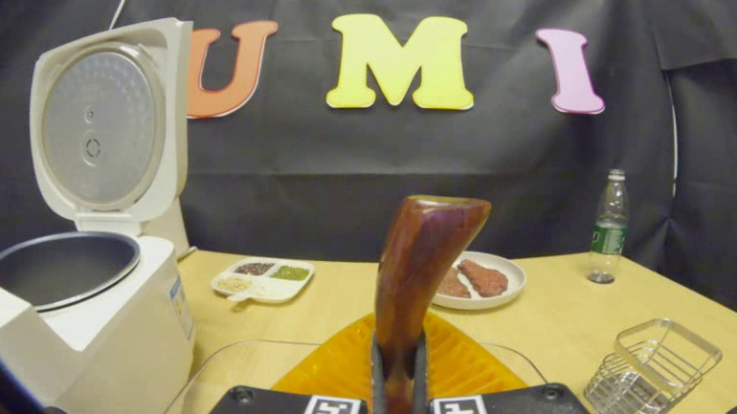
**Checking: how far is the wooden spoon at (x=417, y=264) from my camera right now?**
8.5 centimetres.

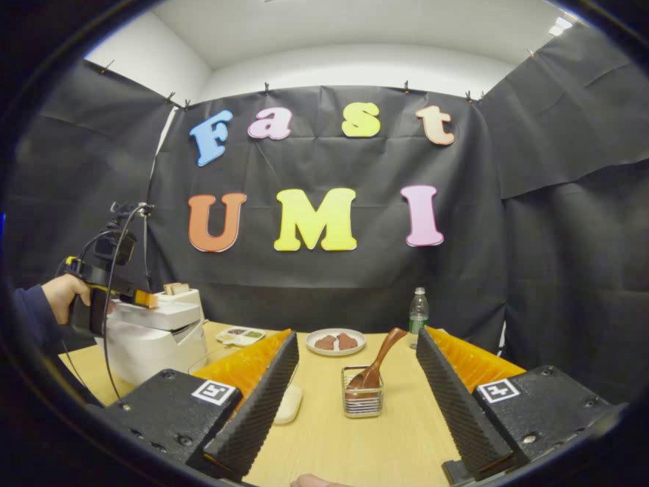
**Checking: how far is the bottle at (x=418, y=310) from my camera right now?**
65.3 centimetres.

